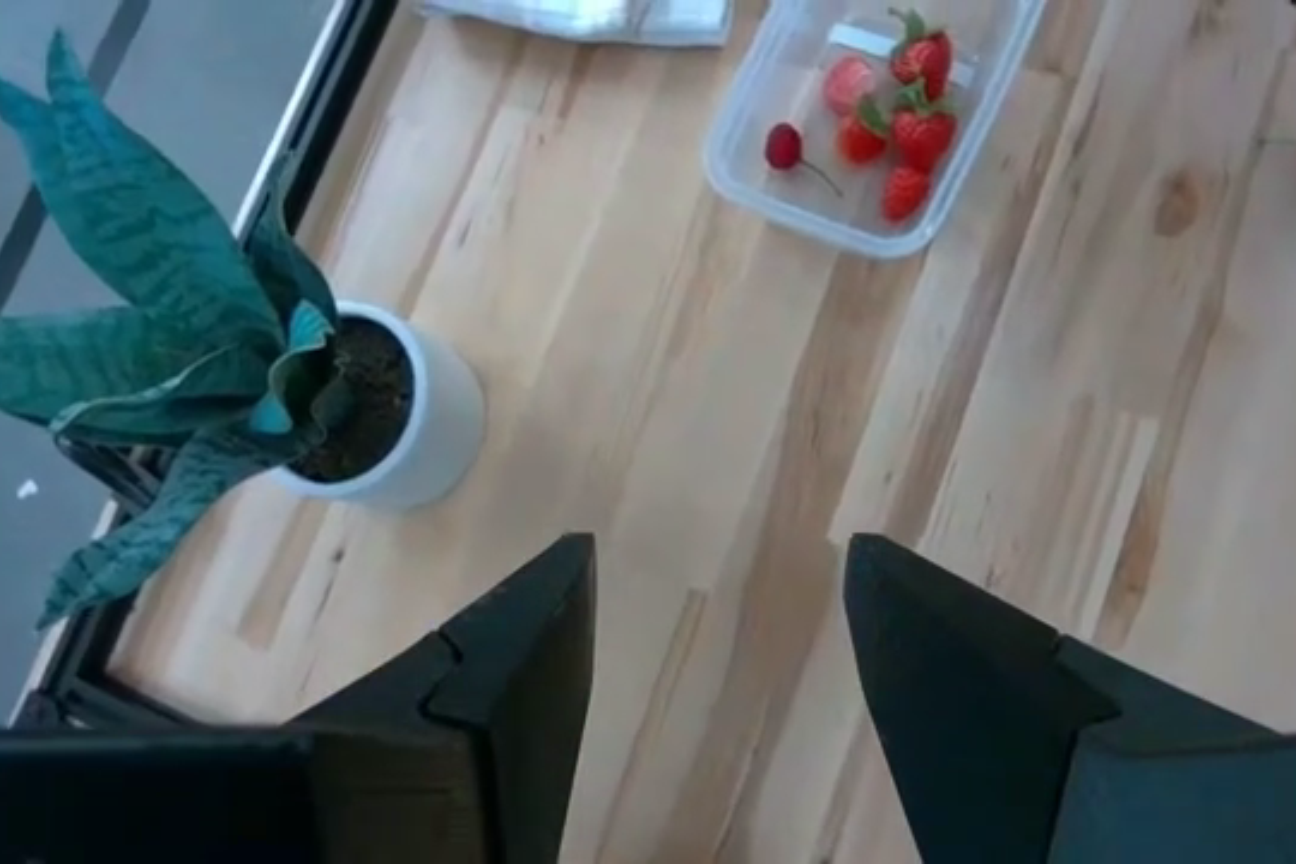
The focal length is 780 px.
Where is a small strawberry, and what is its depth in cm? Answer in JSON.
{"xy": [865, 128], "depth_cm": 41.8}
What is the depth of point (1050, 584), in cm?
37.8
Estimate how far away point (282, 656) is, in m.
0.437
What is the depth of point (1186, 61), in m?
0.408
